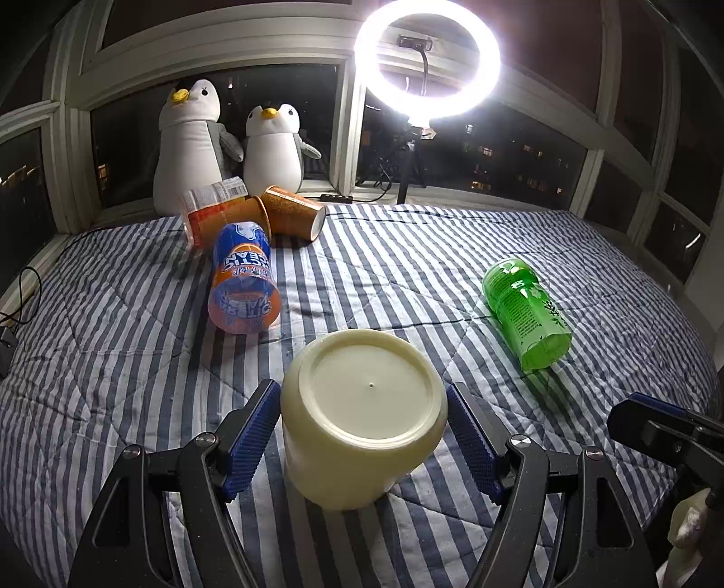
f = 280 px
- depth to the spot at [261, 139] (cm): 42.4
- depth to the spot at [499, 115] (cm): 56.0
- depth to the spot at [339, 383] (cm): 10.5
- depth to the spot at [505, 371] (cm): 23.9
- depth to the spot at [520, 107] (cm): 52.0
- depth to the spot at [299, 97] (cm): 46.8
